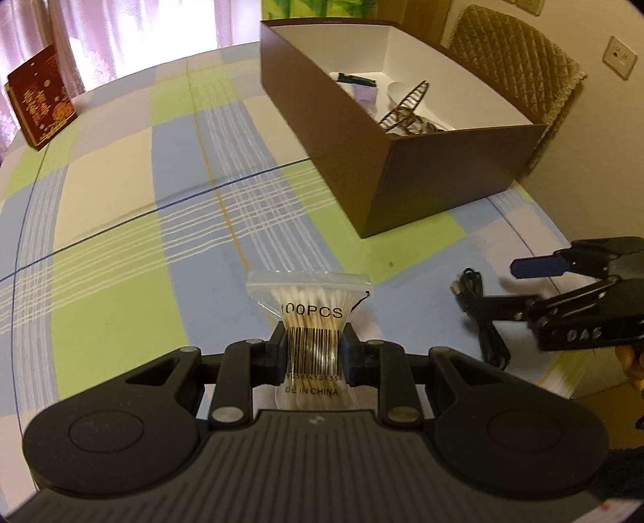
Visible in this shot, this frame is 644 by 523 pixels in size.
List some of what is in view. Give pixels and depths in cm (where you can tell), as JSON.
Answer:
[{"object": "red gift box", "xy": [40, 100]}, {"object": "padded chair", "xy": [514, 60], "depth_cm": 54.3}, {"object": "brown box", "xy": [442, 172], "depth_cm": 24.2}, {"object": "cable", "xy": [477, 316]}]

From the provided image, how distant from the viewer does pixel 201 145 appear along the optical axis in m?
0.345

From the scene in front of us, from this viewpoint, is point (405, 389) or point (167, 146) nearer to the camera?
point (405, 389)

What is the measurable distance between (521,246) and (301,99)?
307 millimetres

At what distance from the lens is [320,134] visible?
287 millimetres

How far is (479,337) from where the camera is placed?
0.748 ft

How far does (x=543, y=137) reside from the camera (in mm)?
574

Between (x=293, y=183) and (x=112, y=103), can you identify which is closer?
(x=293, y=183)

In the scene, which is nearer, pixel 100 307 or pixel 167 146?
pixel 100 307

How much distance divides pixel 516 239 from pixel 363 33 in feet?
1.347

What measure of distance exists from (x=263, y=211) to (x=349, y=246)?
93 mm

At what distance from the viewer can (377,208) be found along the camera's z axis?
24.8 centimetres

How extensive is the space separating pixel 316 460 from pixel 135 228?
303 mm

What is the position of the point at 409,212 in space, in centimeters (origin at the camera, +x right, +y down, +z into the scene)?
(8.8, -4.2, 27.6)

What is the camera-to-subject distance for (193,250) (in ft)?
0.869

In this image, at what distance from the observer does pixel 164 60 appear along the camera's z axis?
107.7cm

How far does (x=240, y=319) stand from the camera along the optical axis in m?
0.233

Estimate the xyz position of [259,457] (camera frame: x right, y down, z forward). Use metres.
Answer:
(-0.011, 0.038, 0.047)
